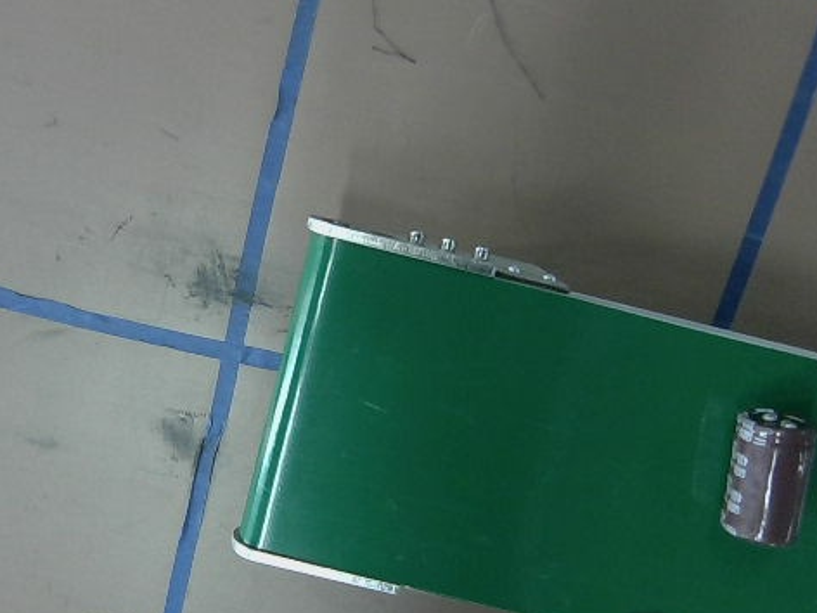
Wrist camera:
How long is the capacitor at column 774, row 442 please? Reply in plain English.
Maybe 0.057 m.

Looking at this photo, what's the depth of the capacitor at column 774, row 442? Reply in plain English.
Roughly 0.334 m from the viewpoint.

